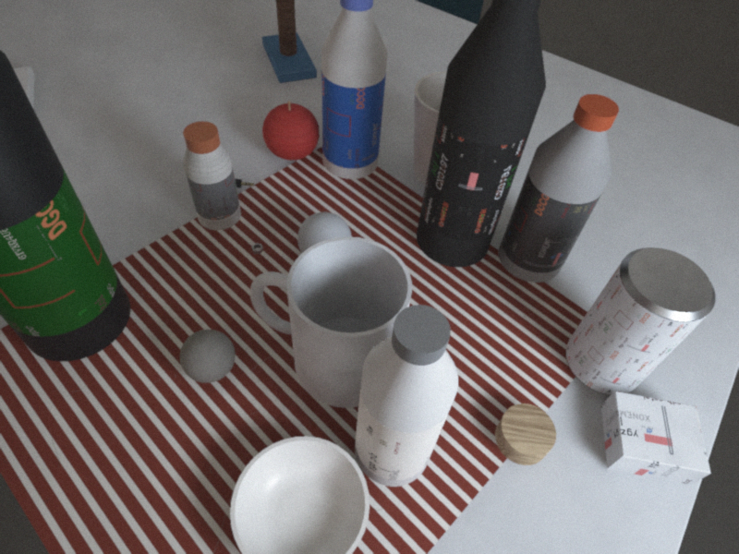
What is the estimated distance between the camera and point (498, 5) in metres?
0.36

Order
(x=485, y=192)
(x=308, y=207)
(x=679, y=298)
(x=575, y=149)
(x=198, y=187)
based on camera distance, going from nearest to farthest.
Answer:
(x=679, y=298) → (x=575, y=149) → (x=485, y=192) → (x=198, y=187) → (x=308, y=207)

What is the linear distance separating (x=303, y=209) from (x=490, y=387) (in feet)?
0.88

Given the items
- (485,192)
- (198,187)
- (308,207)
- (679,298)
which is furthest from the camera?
(308,207)

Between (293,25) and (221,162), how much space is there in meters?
0.31

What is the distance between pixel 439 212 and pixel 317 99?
301mm

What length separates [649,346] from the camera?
392 millimetres

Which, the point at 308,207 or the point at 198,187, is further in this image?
the point at 308,207

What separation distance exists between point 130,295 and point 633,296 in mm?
419

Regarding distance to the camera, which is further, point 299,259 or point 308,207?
point 308,207

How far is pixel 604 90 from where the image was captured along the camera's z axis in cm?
75.1

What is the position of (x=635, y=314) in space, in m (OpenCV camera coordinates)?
(0.187, 0.026, 0.378)

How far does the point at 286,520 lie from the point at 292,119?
0.39 m

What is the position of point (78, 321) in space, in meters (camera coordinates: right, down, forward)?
(-0.226, 0.035, 0.419)

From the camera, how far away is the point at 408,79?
2.424ft

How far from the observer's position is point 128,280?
50.3 cm

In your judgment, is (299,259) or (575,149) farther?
(575,149)

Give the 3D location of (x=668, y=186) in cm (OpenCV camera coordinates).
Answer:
(35.1, -10.6, 63.2)

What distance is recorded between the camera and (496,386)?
0.46 m

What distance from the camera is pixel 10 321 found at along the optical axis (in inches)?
16.01

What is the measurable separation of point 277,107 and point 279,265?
186 millimetres

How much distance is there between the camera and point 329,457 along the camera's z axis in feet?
1.29

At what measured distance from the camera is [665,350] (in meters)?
0.40
